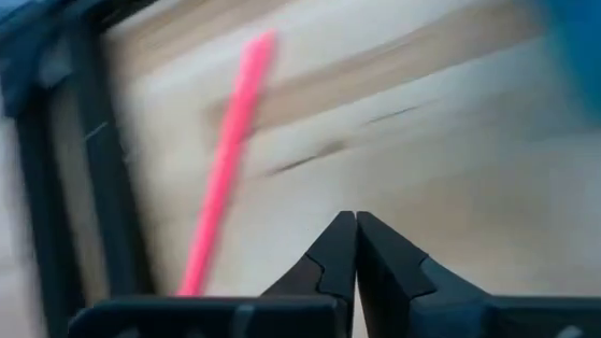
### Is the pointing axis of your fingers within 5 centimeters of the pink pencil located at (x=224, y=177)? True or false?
False

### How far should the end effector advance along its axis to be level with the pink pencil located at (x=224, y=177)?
Approx. 0.071 meters

